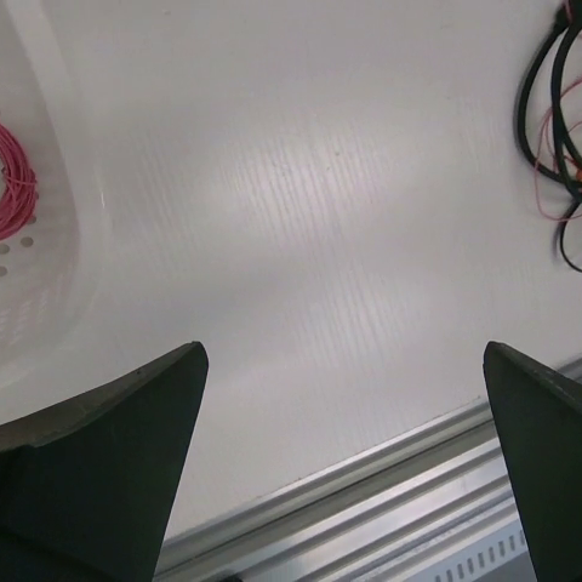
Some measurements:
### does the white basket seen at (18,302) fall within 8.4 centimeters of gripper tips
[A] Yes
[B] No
B

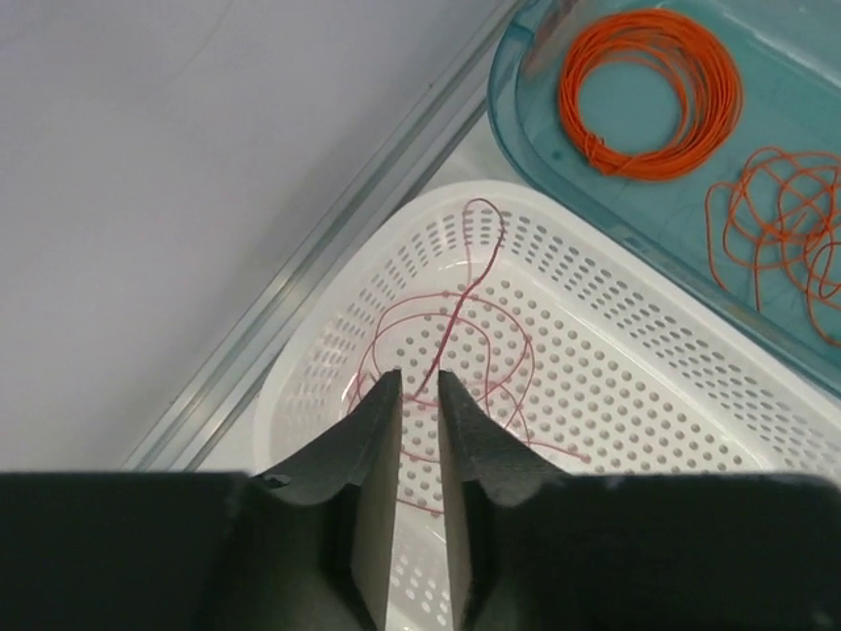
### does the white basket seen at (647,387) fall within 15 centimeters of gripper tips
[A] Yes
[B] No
B

